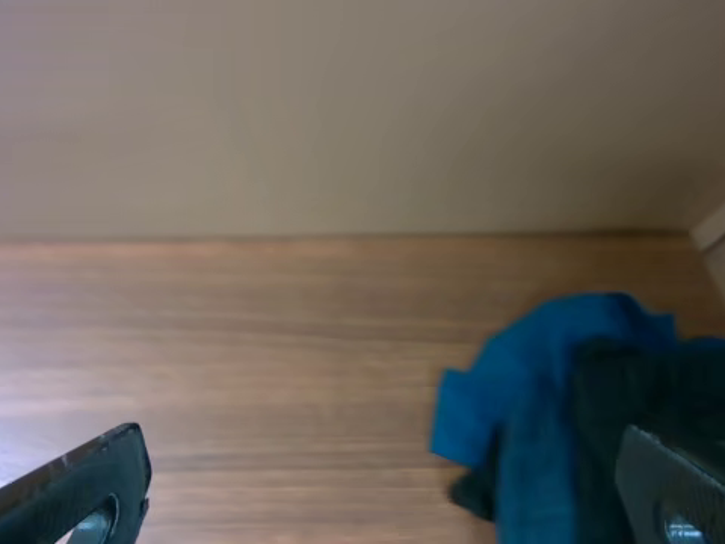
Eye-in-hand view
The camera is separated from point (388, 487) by 0.408 m.
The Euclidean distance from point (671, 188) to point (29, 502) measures 0.575 m.
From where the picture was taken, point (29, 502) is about 0.067 m away.
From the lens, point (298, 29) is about 0.320 m away.
